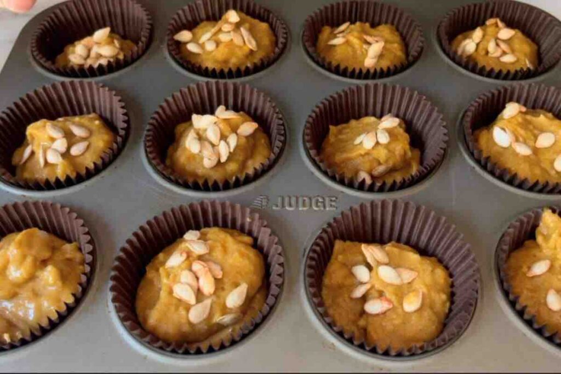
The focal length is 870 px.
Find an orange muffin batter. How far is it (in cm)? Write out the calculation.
Position in the image: (202, 286)
Opposite edges: (140, 322), (260, 254)
Span in pixels = sqrt((260 - 140)**2 + (322 - 254)**2) = 138 px
Actual span ~ 5.4 cm
Depth = focal length * actual span / span in pixels = 870 * 5.4 / 138 = 34.0 cm
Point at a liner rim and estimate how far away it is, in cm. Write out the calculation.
Position in the image: (245, 228)
Opposite edges: (124, 327), (275, 235)
Span in pixels = sqrt((275 - 124)**2 + (327 - 235)**2) = 177 px
Actual span ~ 6.9 cm
Depth = focal length * actual span / span in pixels = 870 * 6.9 / 177 = 33.9 cm
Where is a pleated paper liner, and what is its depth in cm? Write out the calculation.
Position in the image: (170, 234)
Opposite edges: (111, 295), (276, 237)
Span in pixels = sqrt((276 - 111)**2 + (295 - 237)**2) = 175 px
Actual span ~ 7.0 cm
Depth = focal length * actual span / span in pixels = 870 * 7.0 / 175 = 34.8 cm
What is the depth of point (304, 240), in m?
0.351
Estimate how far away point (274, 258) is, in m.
0.344
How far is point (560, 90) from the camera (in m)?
0.395
